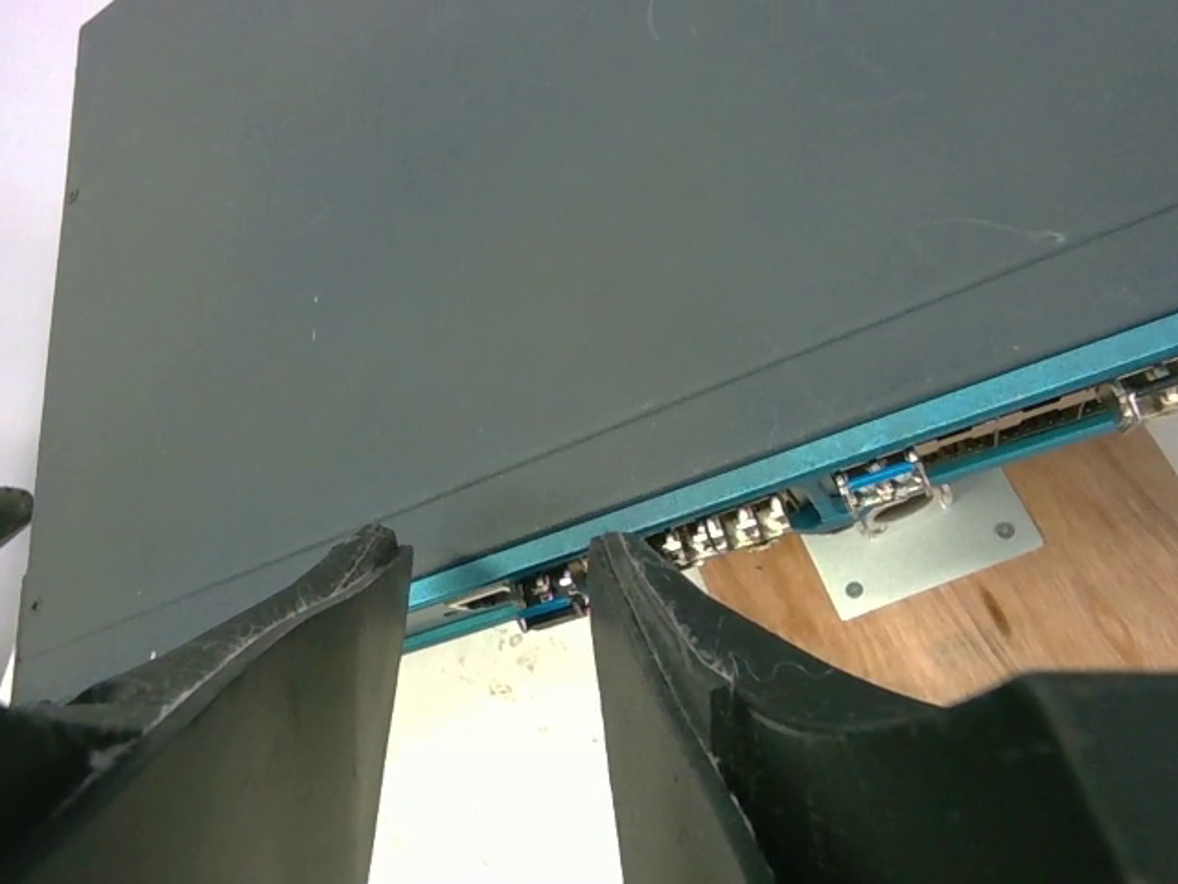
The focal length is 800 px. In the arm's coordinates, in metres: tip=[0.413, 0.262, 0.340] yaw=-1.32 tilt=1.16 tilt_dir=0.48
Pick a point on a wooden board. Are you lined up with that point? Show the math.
Wooden board: at (1132, 597)
Spot straight below the gripper: (519, 543)
Offset right in the picture ≈ 0.159 m
Offset up in the picture ≈ -0.004 m
Picture right, in the arm's axes = (cos(yaw), sin(yaw)) = (cos(-1.32), sin(-1.32)) = (0.248, -0.969)
Picture up, in the arm's axes = (-sin(yaw), cos(yaw)) = (0.969, 0.248)
Move = offset right × picture right + offset up × picture up = 0.159 × (0.248, -0.969) + (-0.004) × (0.969, 0.248) = (0.036, -0.155) m
New position = tip + move = (0.413, 0.262) + (0.036, -0.155) = (0.449, 0.107) m
Distance to move = √(0.036² + (-0.155)²) = 0.159 m
Lined up (within 0.02 m)? 0.159 ≥ 0.02, so no
